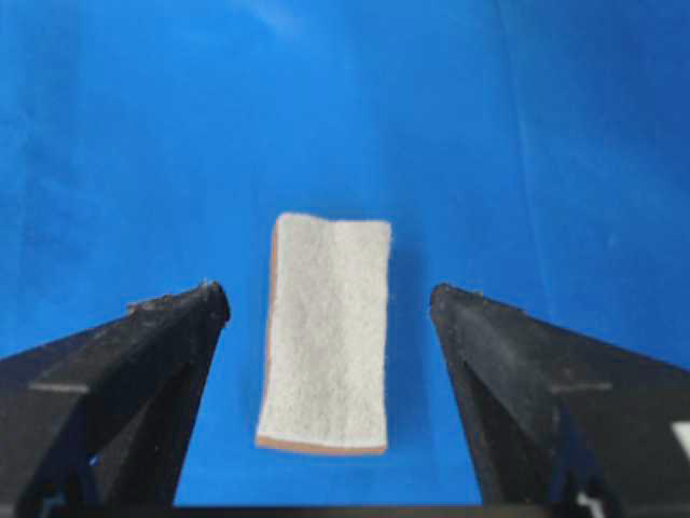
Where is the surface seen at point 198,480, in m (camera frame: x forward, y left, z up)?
(0.314, 0.064, -0.095)

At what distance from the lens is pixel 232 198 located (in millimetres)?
368

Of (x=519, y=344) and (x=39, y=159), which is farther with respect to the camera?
(x=39, y=159)

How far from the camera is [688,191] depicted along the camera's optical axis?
0.396 metres

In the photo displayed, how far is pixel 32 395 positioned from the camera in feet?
0.275

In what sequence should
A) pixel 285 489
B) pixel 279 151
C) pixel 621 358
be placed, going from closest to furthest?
pixel 621 358
pixel 285 489
pixel 279 151

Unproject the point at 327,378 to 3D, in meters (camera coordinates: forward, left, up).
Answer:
(0.311, 0.006, -0.048)

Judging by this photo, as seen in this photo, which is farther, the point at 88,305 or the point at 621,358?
the point at 88,305

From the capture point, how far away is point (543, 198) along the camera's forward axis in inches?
15.18

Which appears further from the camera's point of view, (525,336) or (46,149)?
(46,149)

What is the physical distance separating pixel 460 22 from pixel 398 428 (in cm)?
25.0

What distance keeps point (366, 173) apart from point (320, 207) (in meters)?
0.033

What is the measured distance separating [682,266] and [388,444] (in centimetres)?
18.9

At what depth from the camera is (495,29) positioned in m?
0.427

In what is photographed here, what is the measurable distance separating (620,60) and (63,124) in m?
0.327

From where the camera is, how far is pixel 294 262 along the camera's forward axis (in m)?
0.330

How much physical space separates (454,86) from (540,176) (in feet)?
0.239

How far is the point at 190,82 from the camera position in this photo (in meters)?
0.392

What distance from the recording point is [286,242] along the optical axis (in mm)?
332

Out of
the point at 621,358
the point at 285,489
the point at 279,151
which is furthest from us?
the point at 279,151

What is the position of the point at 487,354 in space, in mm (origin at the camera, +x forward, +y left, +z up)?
(115, -24, -14)

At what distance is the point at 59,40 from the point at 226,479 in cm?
26.0

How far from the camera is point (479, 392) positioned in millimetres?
134
